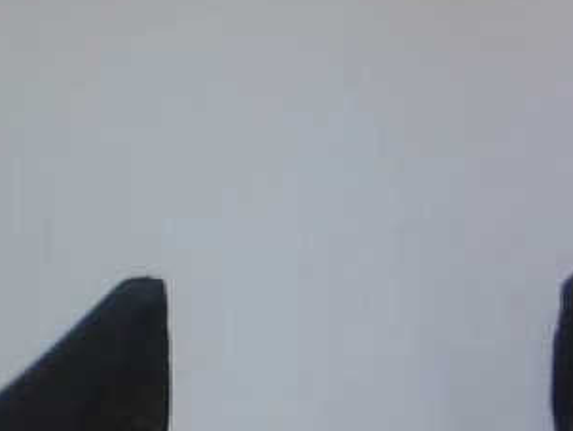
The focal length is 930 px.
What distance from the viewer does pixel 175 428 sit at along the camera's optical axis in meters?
0.358

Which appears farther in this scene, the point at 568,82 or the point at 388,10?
the point at 388,10

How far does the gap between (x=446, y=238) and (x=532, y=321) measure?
4.7cm

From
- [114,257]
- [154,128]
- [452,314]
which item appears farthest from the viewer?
[154,128]

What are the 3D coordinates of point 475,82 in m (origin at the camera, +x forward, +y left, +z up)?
(0.407, -0.084, 0.059)

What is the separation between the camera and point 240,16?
1.474 feet

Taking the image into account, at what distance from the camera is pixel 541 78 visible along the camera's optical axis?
40.3 centimetres

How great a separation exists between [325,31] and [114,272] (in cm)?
14.7

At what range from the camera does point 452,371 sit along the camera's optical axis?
34.9cm

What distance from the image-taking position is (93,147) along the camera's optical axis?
1.396ft

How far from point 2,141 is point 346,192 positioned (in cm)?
16.2

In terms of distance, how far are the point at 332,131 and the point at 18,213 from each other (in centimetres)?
14.0

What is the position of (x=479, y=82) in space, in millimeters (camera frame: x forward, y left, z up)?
(407, -86, 59)

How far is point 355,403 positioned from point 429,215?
8.1 cm

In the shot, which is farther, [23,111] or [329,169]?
[23,111]

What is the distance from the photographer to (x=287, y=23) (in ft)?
1.449

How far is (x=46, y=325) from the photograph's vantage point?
387 mm

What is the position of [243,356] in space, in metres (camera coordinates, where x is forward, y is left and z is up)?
(0.366, 0.016, -0.053)

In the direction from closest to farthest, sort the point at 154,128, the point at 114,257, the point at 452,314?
the point at 452,314 → the point at 114,257 → the point at 154,128

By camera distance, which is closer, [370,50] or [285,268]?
[285,268]

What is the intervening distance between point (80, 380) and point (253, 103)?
33.4 centimetres

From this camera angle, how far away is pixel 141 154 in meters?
0.419

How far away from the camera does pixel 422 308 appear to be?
362 millimetres
